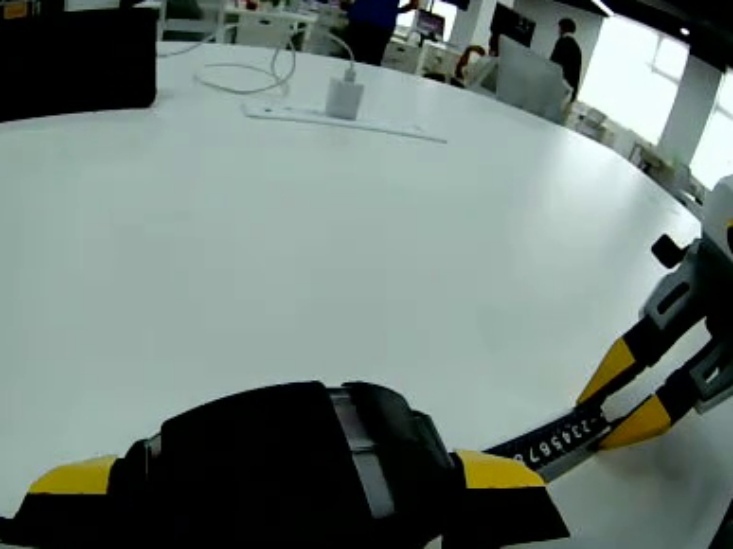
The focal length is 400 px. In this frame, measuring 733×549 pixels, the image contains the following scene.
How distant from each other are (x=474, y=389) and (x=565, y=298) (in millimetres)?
162

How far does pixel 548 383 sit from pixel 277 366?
0.168 meters

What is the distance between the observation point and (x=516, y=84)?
1.444m

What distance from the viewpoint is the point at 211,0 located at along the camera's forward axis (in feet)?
7.434

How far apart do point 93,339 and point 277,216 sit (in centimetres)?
16.0

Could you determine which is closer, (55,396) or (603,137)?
(55,396)

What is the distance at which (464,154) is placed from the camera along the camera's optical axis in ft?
1.833

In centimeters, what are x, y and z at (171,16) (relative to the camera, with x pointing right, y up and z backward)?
(-132.8, 187.6, -221.2)

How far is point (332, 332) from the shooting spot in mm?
213

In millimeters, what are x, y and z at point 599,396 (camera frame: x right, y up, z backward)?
(146, -74, -211)

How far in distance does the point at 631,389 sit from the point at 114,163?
1.482 feet

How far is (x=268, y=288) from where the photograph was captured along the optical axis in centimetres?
22.4

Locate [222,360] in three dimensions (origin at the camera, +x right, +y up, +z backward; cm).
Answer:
(-6.6, -4.1, -17.7)

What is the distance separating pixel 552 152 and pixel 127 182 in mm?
869

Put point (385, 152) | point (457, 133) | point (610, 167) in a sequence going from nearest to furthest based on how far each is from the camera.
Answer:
point (385, 152), point (457, 133), point (610, 167)

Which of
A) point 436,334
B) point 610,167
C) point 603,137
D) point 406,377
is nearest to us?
point 406,377

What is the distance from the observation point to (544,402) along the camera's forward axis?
0.717ft

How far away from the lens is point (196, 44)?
79.1cm

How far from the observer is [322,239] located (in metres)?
0.279

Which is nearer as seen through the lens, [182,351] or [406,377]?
[182,351]

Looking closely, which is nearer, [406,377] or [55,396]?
[55,396]

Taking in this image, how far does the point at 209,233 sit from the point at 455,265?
180mm

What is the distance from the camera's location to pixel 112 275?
191mm
